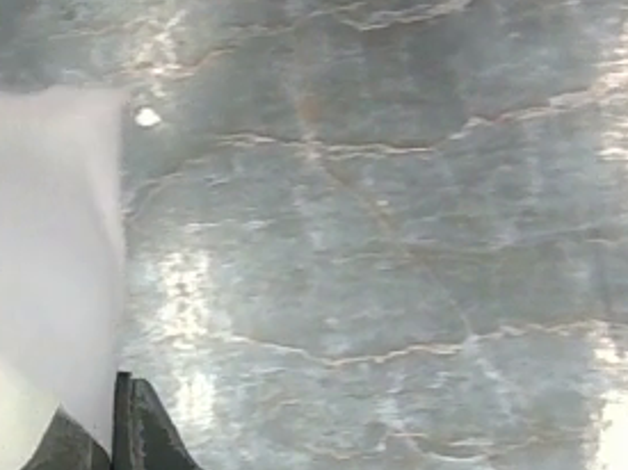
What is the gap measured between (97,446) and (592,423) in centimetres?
25.2

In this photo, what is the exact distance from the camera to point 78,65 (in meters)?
0.332

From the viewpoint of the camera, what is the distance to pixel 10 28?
0.332 m

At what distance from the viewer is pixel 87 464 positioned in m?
0.102

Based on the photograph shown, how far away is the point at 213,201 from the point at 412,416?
0.099 meters

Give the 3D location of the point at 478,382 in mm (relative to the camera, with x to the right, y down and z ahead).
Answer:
(52, 49, 336)

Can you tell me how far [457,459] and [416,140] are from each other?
0.361 feet

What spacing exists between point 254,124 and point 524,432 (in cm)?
13.4

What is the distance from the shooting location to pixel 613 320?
32.3cm

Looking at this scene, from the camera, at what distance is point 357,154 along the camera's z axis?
32.4 cm

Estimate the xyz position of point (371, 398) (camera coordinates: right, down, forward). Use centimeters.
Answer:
(1.8, 5.6, 34.4)

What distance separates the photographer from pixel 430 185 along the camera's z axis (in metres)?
0.322

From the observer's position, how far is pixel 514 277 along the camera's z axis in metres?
0.325

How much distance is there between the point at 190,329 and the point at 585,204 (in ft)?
0.443

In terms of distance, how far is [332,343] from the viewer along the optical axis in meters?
0.341

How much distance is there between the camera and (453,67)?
31.2cm

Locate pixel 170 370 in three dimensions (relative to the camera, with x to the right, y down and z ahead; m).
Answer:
(-0.053, 0.050, 0.355)

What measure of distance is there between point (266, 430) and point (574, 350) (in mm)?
107
